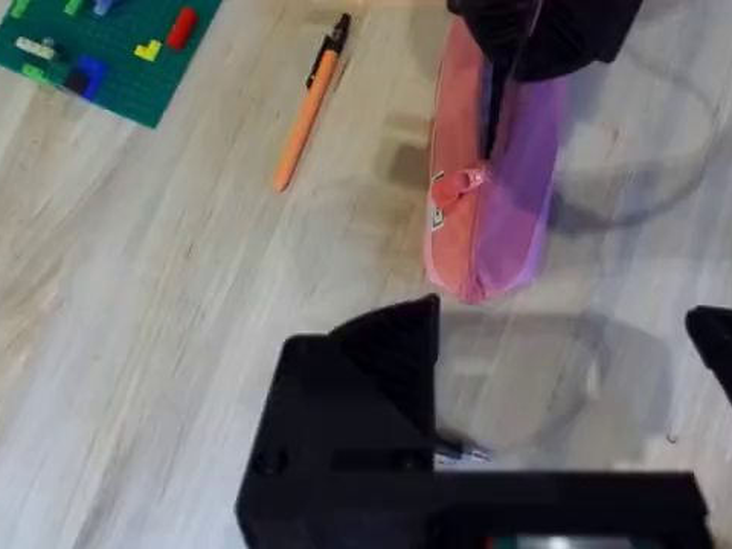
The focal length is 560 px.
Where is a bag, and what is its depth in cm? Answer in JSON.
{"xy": [490, 197], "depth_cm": 31.1}
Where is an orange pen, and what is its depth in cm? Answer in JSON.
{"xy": [319, 78], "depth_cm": 41.9}
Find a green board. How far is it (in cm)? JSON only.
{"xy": [141, 83], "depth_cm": 43.2}
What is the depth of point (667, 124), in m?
0.407
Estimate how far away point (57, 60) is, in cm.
42.7
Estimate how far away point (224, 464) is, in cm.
38.5
